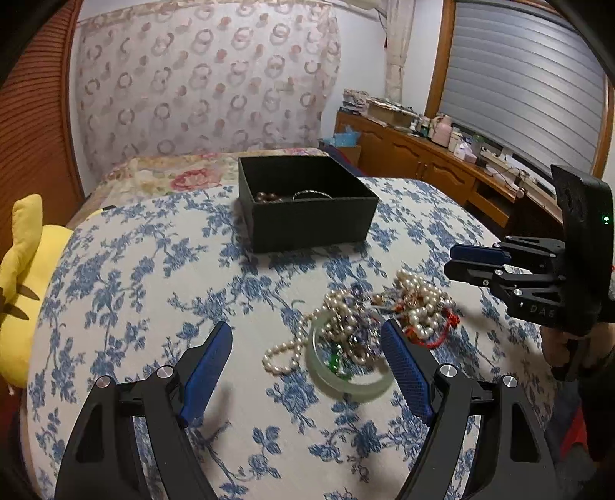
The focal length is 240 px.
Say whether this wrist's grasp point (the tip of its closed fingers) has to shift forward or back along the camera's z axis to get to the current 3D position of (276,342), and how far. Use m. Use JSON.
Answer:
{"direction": "forward", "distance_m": 0.031}

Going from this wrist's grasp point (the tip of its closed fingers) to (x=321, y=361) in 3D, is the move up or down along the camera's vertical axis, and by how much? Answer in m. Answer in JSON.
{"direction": "down", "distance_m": 0.030}

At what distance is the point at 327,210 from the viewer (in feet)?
0.704

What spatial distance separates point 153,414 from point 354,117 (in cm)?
224.6

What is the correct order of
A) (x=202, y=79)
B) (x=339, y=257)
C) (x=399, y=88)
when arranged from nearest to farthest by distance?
(x=339, y=257) → (x=202, y=79) → (x=399, y=88)

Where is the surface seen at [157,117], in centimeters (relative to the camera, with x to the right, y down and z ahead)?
(-119.5, -115.2, 134.8)

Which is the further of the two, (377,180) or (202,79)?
(202,79)

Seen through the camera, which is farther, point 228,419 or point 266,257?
point 266,257

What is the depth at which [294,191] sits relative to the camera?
31.8 centimetres

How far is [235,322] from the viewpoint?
6.63 inches

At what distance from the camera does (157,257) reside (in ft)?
0.668

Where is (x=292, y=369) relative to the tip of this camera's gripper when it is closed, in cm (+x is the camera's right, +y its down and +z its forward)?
(-1.0, 3.8, 1.7)

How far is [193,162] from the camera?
1.110 metres

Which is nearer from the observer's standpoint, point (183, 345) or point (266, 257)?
point (183, 345)

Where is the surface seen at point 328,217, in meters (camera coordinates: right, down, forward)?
(0.020, -0.041, 0.222)

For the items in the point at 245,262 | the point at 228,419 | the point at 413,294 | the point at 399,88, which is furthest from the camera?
the point at 399,88

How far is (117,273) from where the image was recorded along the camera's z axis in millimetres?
179

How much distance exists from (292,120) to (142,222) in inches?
80.26

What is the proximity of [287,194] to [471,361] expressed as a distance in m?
0.295

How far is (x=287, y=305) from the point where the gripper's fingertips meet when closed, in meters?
0.059

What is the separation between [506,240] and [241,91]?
207.3cm

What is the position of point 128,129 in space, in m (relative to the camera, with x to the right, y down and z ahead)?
(-1.445, -1.067, 1.270)

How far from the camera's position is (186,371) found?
7.3 cm

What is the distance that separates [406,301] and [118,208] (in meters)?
0.388

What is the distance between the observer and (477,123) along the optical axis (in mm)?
1212

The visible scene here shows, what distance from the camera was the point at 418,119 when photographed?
152.9 centimetres

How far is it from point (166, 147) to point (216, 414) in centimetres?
210.1
